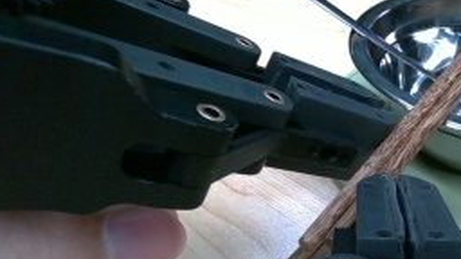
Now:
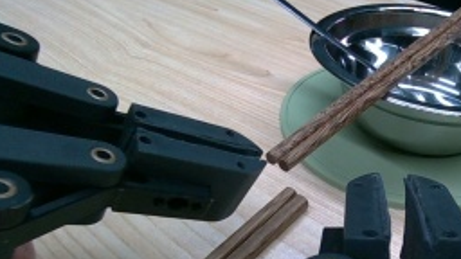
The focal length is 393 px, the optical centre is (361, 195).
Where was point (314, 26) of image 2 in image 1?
[353, 24]
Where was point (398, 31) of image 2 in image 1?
[454, 20]
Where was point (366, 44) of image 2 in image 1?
[416, 38]
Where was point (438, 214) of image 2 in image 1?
on the gripper
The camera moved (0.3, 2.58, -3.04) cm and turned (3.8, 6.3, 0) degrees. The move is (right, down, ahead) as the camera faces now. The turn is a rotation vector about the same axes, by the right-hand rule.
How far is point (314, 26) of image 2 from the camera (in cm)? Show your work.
Match in image 1: (353, 24)
Lens distortion: small
Corrected for the turn = (353, 24) rotated by (-3.8, -6.3, 0) degrees = (310, 53)
Disparity in y = 53 − 26 = 27 px
Pixels from centre = 53 − 195 = -142 px
Depth = (focal length × move down − pixels from centre × move ahead) / disparity = (393 × 2.58 − (-142) × (-3.04)) / 27 = (1013.94 − 431.68) / 27 = 582.26 / 27 = 21.6 cm
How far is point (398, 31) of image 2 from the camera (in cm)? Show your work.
Match in image 1: (454, 20)
Lens distortion: small
Corrected for the turn = (454, 20) rotated by (-3.8, -6.3, 0) degrees = (408, 53)
Disparity in y = 53 − 31 = 22 px
Pixels from centre = 53 − 195 = -142 px
Depth = (focal length × move down − pixels from centre × move ahead) / disparity = (393 × 2.58 − (-142) × (-3.04)) / 22 = (1013.94 − 431.68) / 22 = 582.26 / 22 = 26.5 cm
